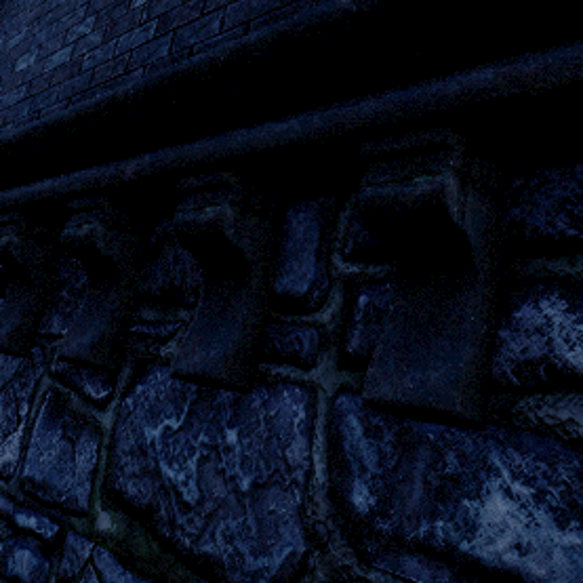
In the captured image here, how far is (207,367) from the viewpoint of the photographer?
275cm

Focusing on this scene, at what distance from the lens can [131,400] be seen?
3360 millimetres

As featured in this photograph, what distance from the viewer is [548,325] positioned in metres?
2.10

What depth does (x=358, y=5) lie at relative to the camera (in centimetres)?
220

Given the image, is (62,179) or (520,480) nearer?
(520,480)

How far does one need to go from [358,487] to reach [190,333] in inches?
38.1

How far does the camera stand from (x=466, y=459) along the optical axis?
217 centimetres

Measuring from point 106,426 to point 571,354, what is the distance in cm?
227

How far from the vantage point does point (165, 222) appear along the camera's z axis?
3608 mm

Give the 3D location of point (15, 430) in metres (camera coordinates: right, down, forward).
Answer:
(-1.65, 0.80, 4.04)

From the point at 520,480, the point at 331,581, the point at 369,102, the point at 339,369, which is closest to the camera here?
the point at 520,480

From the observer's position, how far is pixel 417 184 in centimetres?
208

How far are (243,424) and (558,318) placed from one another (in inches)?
51.3

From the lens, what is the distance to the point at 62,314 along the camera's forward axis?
4071 millimetres

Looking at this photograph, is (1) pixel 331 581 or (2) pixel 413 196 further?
(1) pixel 331 581

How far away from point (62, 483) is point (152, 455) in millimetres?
735

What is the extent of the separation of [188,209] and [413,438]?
1285 millimetres

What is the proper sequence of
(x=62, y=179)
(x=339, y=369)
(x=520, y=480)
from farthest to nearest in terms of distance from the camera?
(x=62, y=179), (x=339, y=369), (x=520, y=480)

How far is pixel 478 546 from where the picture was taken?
2.09 meters

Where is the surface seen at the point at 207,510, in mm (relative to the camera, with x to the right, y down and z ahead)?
(-349, 844, 2826)

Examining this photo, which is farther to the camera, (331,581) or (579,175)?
(331,581)

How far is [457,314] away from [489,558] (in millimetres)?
670

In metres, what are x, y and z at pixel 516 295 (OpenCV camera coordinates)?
(0.69, -0.01, 2.19)
